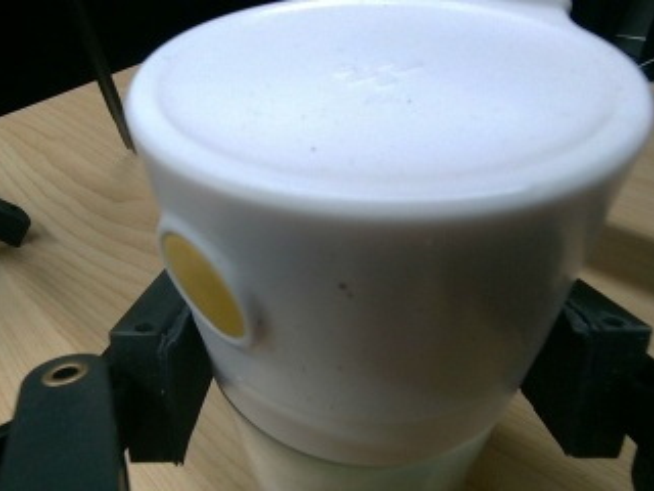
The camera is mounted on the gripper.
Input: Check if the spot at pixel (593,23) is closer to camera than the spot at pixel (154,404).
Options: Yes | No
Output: No
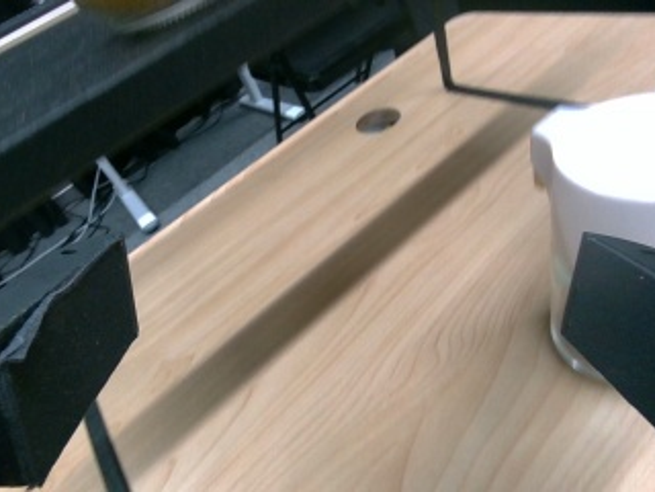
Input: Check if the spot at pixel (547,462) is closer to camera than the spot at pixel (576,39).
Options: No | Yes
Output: Yes
